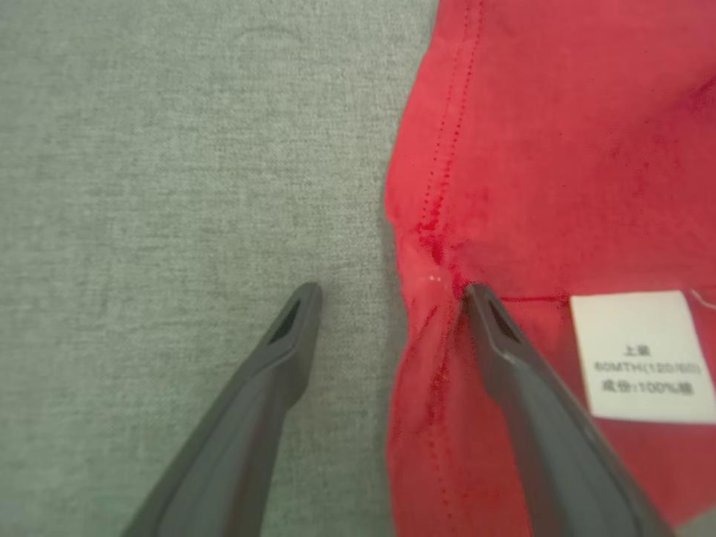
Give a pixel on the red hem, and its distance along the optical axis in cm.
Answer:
[425,245], 9.9 cm

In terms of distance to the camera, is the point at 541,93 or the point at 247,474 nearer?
the point at 247,474

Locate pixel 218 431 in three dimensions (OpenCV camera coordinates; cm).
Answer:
(-2.4, 2.8, 6.5)

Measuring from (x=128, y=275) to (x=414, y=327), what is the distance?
0.237ft

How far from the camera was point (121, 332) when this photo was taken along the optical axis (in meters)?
0.090

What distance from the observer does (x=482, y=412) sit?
3.52 inches

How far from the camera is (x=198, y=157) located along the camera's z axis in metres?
0.104

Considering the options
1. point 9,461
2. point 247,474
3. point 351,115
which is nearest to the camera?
point 247,474

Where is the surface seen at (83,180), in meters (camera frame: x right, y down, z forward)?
(-0.074, -0.024, 0.100)

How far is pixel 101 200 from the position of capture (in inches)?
3.87

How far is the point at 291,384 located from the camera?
81 millimetres

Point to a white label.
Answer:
(644,358)

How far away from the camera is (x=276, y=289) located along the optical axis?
9.5cm

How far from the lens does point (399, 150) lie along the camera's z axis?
10.8 centimetres

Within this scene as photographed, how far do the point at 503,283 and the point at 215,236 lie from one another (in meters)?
0.078

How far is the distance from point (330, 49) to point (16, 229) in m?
0.103

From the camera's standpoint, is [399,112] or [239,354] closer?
[239,354]

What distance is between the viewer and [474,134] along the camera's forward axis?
11.0 centimetres

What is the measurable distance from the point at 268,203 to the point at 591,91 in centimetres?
11.0
